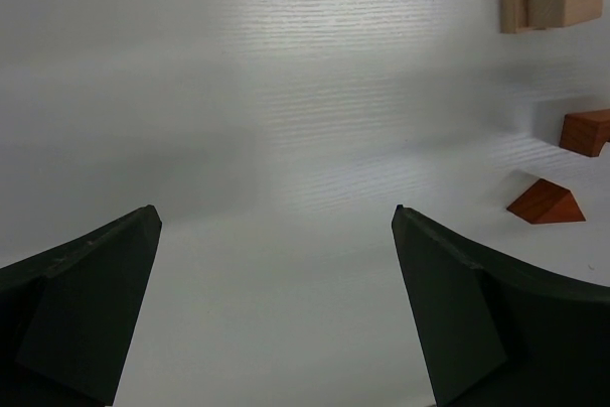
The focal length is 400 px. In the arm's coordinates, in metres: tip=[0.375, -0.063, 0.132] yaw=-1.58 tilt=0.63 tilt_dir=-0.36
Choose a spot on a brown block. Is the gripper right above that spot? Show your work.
Brown block: at (546, 202)
Where the gripper would land: (236, 143)
Error right in the image ≈ 0.253 m
Error up in the image ≈ -0.064 m
Image right, in the arm's axes = (cos(yaw), sin(yaw)) = (cos(-1.58), sin(-1.58)) = (-0.009, -1.000)
Image up, in the arm's axes = (-sin(yaw), cos(yaw)) = (1.000, -0.009)
Move = error right × image right + error up × image up = 0.253 × (-0.009, -1.000) + (-0.064) × (1.000, -0.009) = (-0.066, -0.252) m
Target = tip + move = (0.375, -0.063) + (-0.066, -0.252) = (0.309, -0.315) m
Length of the move = √((-0.066)² + (-0.252)²) = 0.260 m
Lined up (within 0.02 m)? 0.260 ≥ 0.02, so no
